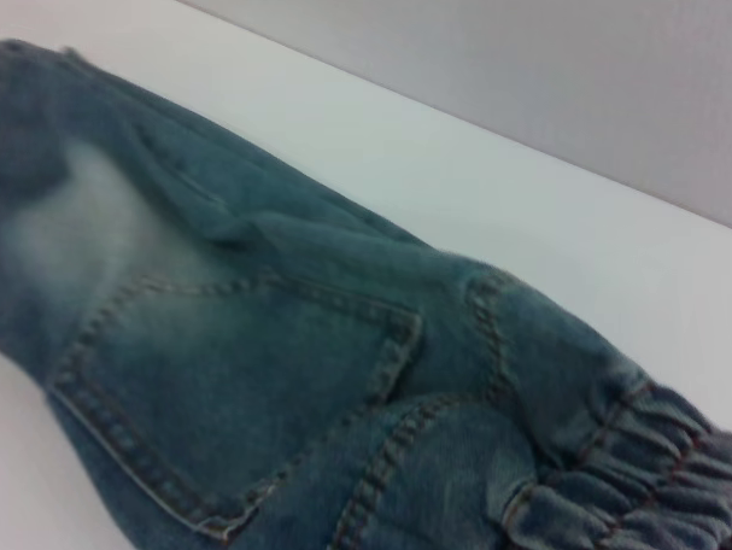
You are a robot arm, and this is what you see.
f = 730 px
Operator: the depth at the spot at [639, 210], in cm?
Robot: 36.9
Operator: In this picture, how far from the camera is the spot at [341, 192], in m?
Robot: 0.399
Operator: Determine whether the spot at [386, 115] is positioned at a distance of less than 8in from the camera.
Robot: nope
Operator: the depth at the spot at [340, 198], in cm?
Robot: 38.6
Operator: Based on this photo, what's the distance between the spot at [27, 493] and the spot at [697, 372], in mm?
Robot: 288
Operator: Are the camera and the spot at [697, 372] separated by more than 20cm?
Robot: yep
